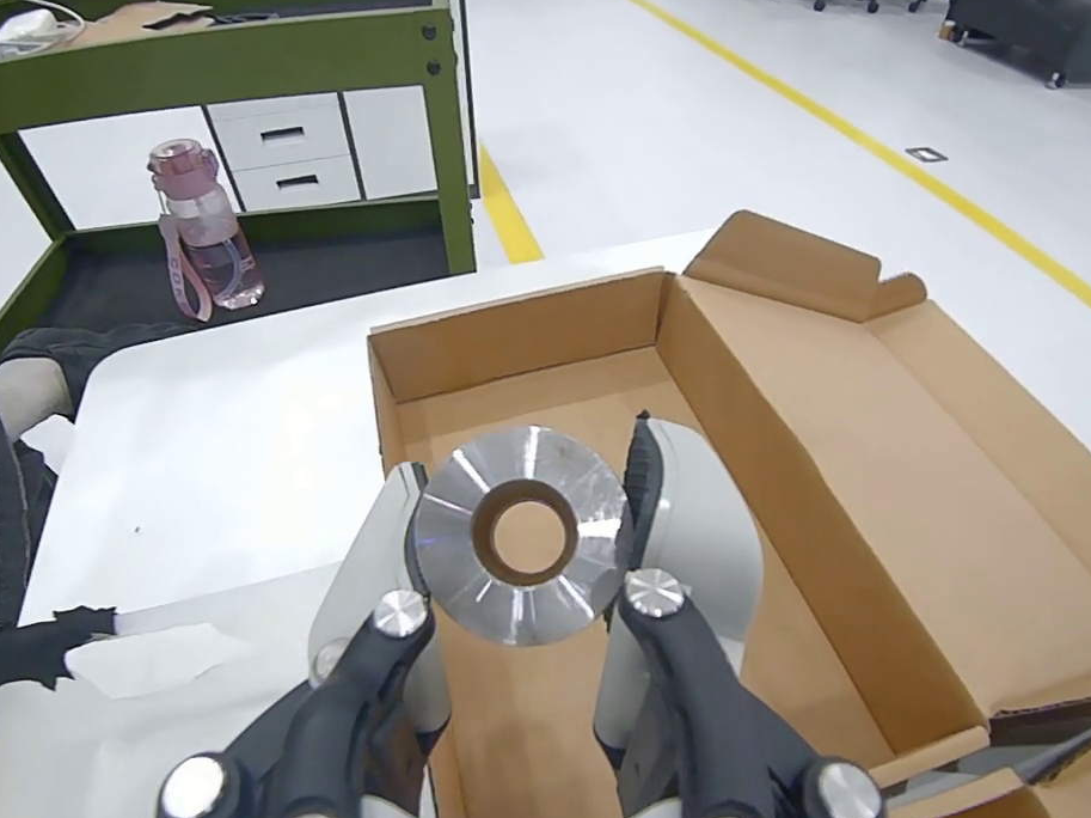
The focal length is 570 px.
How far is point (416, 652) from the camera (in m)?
0.087
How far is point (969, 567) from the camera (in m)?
0.266
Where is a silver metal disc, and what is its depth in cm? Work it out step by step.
Pixel: (552, 593)
Edge pixels: (415, 535), (627, 535)
Apparent size = 627 - 415 = 212 px
Physical size ≈ 4.0 cm
Distance = focal length * physical size / apparent size = 570 * 4.0 / 212 = 10.8 cm
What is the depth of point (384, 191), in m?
1.760
